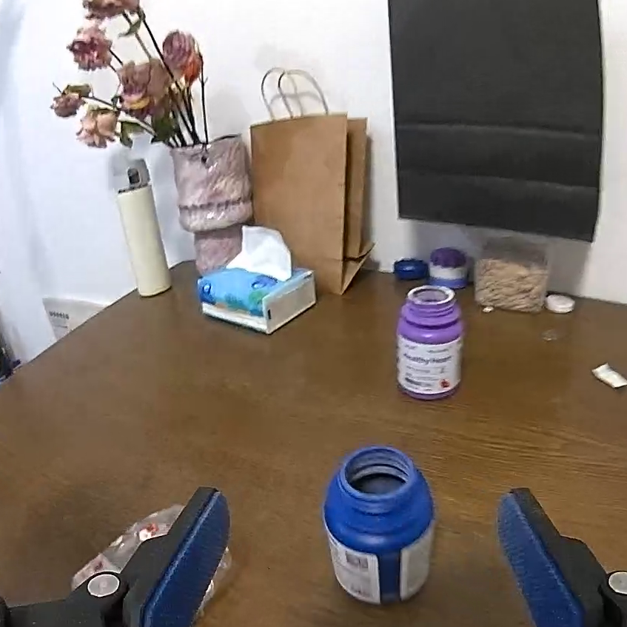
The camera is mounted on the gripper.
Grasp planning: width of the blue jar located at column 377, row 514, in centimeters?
5.9
